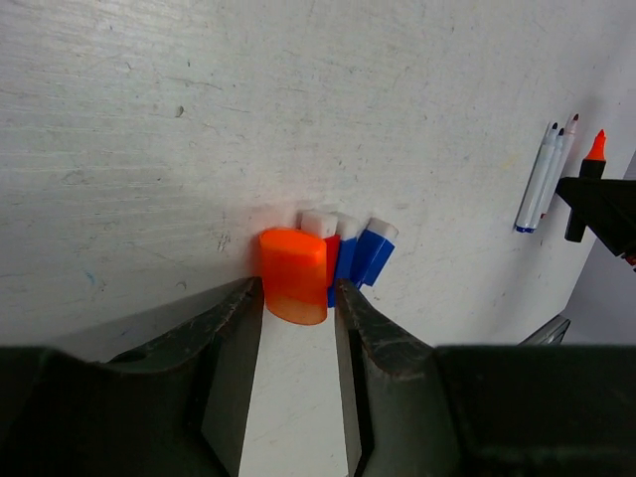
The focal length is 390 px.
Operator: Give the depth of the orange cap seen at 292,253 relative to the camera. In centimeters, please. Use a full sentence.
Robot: From where the picture was taken, the orange cap seen at 292,253 is about 13.7 centimeters away.
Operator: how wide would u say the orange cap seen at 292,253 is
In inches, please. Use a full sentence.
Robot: To fit around the orange cap seen at 292,253, the fingers should spread 0.9 inches.
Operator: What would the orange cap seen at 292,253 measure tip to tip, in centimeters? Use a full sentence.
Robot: From one end to the other, the orange cap seen at 292,253 is roughly 3.5 centimeters.
